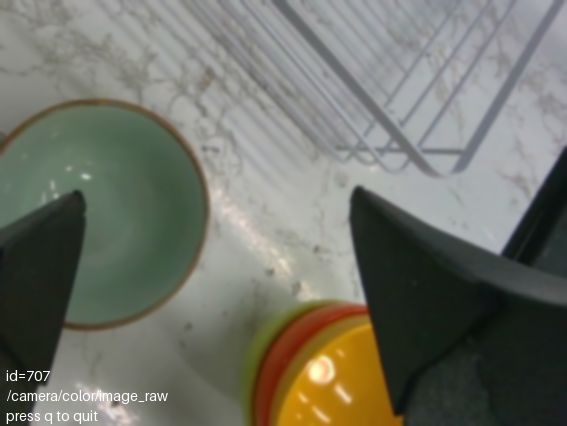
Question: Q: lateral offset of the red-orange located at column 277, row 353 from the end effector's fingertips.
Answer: right: 33 millimetres

